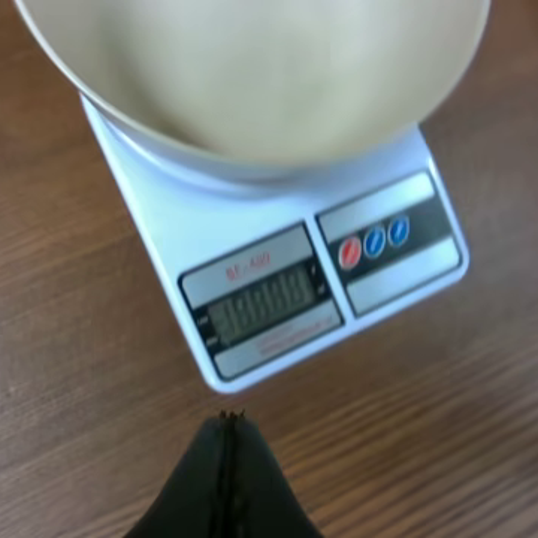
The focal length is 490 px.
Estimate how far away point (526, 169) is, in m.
0.284
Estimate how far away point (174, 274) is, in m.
0.224
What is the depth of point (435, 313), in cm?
26.7
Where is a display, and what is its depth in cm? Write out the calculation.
Position in the image: (259, 305)
Edges: (215, 327), (309, 281)
Span in pixels = √((309 − 215)² + (327 − 281)²) = 105 px
Actual span ≈ 5.1 cm
Distance from the camera = focal length × actual span ÷ span in pixels = 490 × 5.1 ÷ 105 = 23.8 cm
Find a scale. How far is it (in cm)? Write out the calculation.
Position in the image: (296, 259)
Edges: (148, 251), (419, 132)
Span in pixels = √((419 − 148)² + (251 − 132)²) = 296 px
Actual span ≈ 15.0 cm
Distance from the camera = focal length × actual span ÷ span in pixels = 490 × 15.0 ÷ 296 = 24.8 cm
